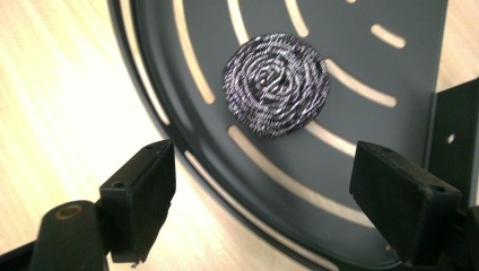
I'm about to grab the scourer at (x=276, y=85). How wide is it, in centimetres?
5.8 centimetres, roughly.
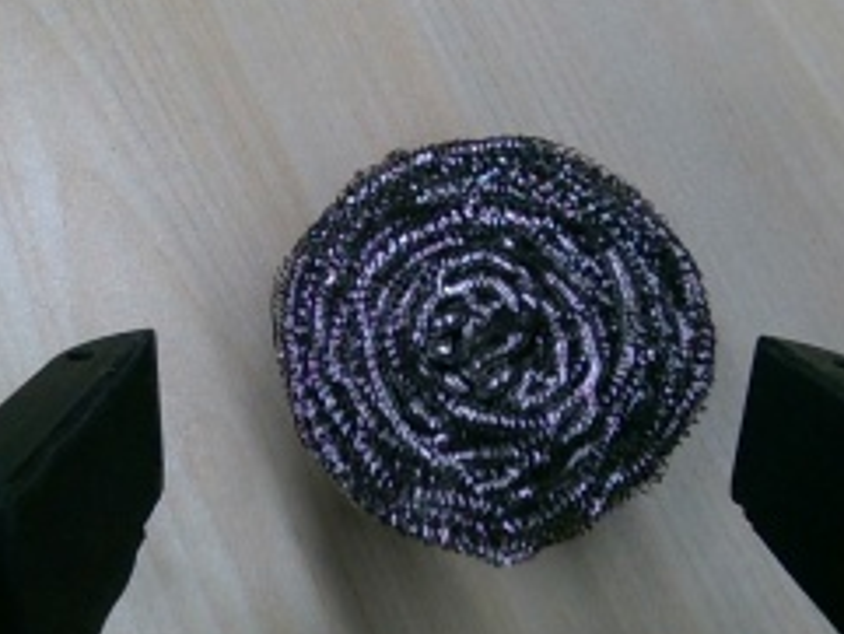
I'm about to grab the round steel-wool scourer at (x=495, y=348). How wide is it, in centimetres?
5.6 centimetres, roughly.
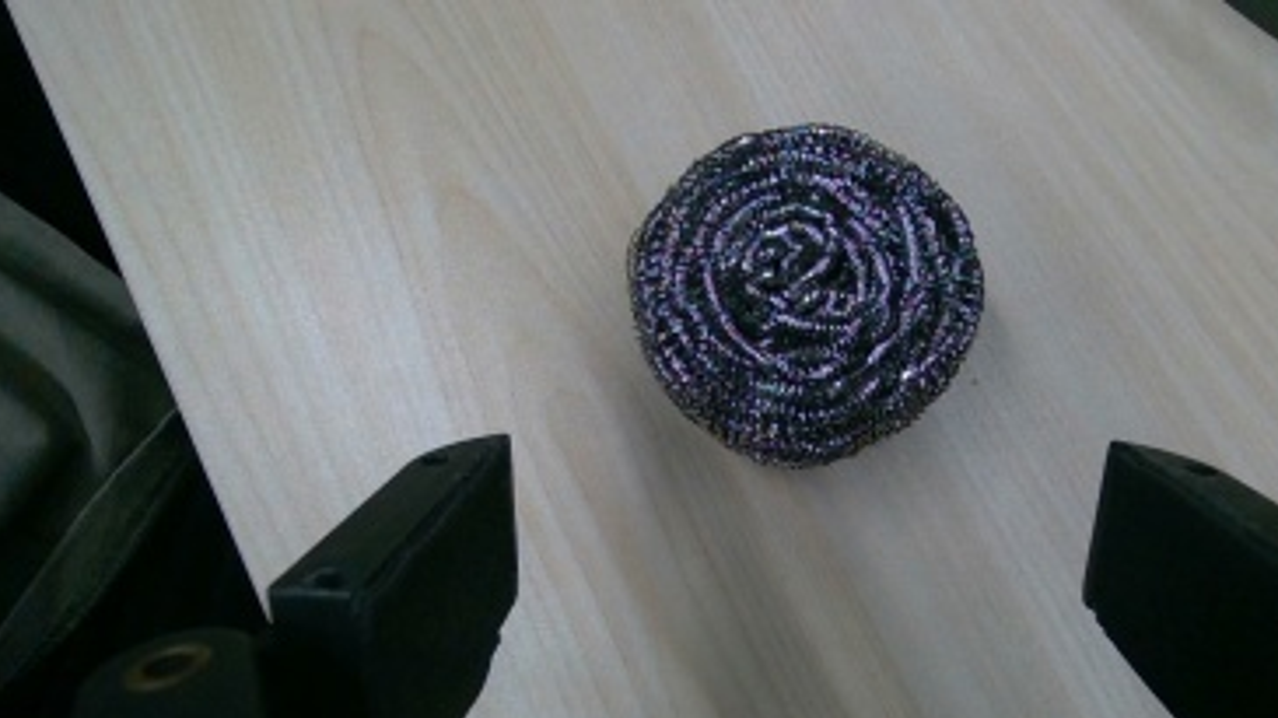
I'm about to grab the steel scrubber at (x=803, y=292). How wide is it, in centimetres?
5.8 centimetres, roughly.
